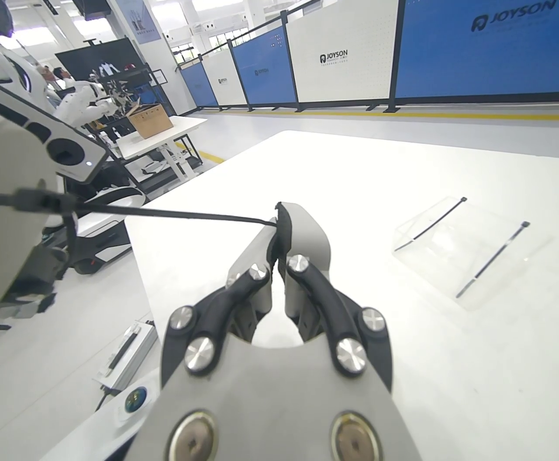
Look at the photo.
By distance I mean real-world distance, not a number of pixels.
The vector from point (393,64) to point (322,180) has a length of 2.32 m.
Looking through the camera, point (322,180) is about 0.41 m away.
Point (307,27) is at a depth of 2.25 m.
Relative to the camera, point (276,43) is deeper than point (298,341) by 2.44 m.
